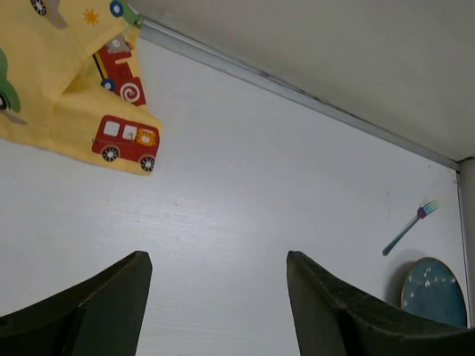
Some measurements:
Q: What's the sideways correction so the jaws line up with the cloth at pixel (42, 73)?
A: 18.3 cm left.
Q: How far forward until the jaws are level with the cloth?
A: Approx. 25.3 cm.
